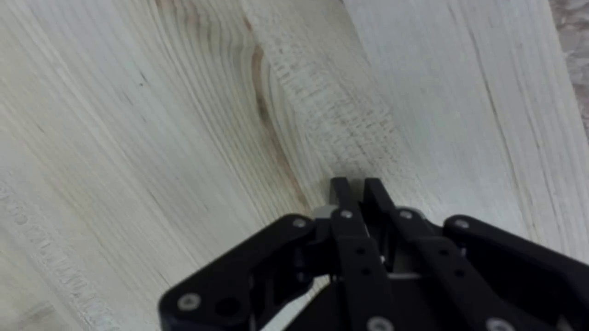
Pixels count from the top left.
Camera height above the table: 6.6 inches
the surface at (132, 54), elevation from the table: 0.0 inches
